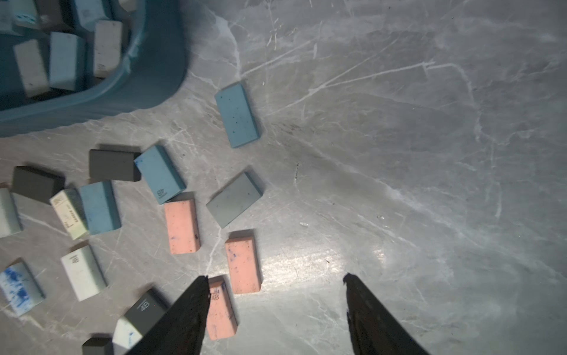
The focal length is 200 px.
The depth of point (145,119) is 185 millimetres.
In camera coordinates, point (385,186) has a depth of 167 millimetres.
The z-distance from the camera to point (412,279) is 169 millimetres.
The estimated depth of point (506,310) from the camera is 163 millimetres.
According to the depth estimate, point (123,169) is 180 millimetres from the camera.
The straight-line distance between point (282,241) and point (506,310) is 191 millimetres.
